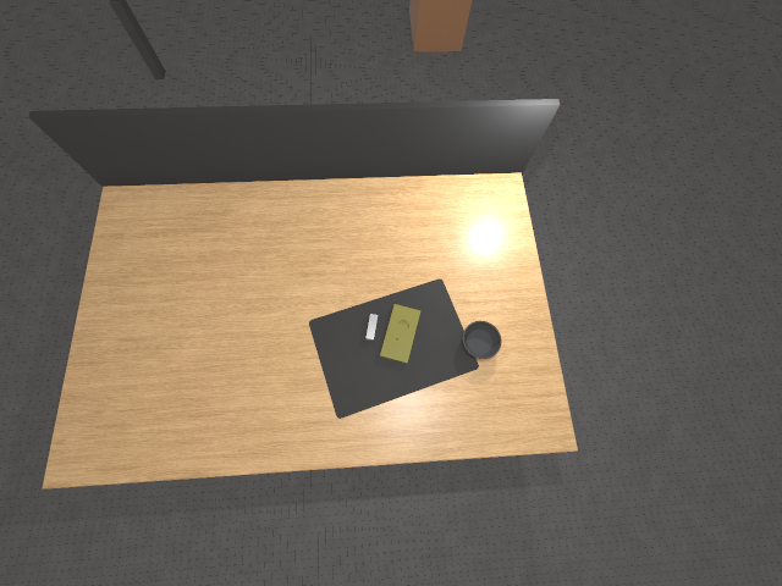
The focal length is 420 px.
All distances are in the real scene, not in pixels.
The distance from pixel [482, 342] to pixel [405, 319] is 225 mm.
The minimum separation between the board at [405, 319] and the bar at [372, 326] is 28 mm.
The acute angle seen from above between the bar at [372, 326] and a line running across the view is 81 deg.
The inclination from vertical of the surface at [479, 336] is 88 deg.
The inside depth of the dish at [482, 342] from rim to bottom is 29 mm.
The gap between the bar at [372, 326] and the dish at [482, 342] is 241 mm.
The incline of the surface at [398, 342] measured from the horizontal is 0 deg.
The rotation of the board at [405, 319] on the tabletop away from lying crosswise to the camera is 75 deg.
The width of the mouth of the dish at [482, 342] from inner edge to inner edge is 99 mm.
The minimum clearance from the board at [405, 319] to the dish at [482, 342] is 129 mm.
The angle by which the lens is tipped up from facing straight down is 20 deg.
